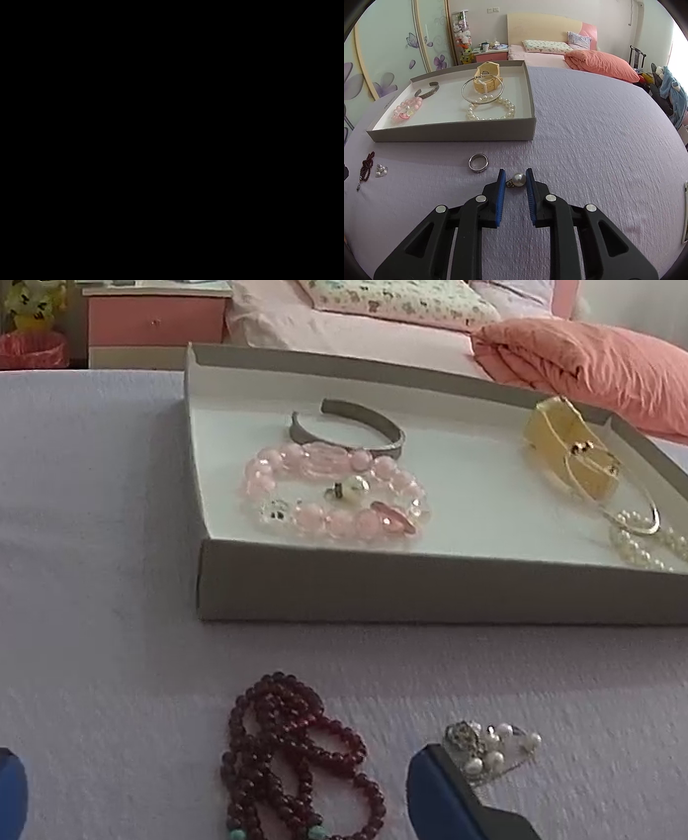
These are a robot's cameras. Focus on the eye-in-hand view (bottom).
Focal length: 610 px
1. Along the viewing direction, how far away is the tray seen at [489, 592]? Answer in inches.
8.9 in
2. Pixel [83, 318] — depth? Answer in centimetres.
180.6 cm
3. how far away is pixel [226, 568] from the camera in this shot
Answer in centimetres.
19.4 cm
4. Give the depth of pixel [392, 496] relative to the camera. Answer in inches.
11.7 in
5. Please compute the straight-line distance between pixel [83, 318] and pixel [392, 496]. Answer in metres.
1.916 m
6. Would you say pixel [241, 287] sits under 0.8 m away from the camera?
nope
